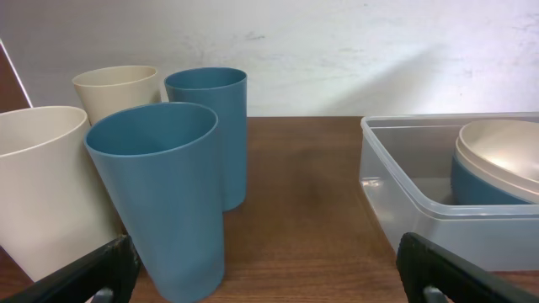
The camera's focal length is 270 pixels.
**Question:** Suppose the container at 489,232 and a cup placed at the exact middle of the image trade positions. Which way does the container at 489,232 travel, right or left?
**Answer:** left

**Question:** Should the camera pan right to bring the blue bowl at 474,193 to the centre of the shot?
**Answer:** yes

